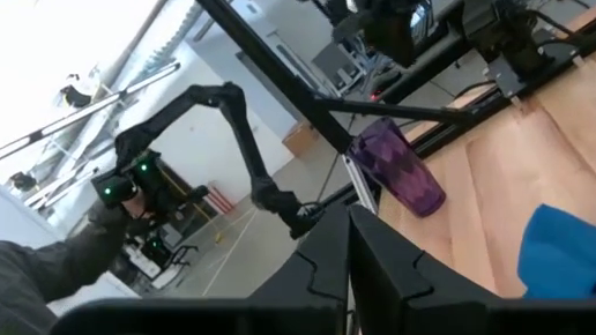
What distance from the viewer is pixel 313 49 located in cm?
436.6

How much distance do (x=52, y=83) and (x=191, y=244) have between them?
218.3cm

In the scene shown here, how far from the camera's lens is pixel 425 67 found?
103.4cm

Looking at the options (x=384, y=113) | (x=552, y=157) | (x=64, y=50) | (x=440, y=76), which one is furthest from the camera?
(x=64, y=50)

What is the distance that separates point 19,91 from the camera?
3152mm

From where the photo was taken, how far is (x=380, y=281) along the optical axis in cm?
7.2

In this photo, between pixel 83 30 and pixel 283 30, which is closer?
pixel 83 30

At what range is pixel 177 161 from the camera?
4552 millimetres

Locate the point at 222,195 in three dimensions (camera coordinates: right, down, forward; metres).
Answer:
(-0.914, 0.341, 4.618)

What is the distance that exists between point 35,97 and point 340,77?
299.1 cm

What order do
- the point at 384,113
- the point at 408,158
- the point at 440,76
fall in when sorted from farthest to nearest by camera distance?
the point at 440,76 > the point at 384,113 > the point at 408,158

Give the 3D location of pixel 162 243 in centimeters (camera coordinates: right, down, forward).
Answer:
(-153.1, 85.4, 433.3)

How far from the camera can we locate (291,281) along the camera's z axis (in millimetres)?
64

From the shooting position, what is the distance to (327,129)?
762mm

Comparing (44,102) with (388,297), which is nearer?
(388,297)

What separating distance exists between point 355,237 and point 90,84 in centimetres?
440.5

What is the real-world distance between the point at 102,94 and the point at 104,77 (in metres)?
0.173

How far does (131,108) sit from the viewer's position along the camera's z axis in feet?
14.073

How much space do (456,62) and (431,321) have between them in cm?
108.4

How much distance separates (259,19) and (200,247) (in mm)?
2767

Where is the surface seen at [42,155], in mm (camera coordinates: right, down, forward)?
(-2577, -126, 3863)

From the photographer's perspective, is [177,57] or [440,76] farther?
[177,57]

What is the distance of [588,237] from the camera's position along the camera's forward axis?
1.052 feet
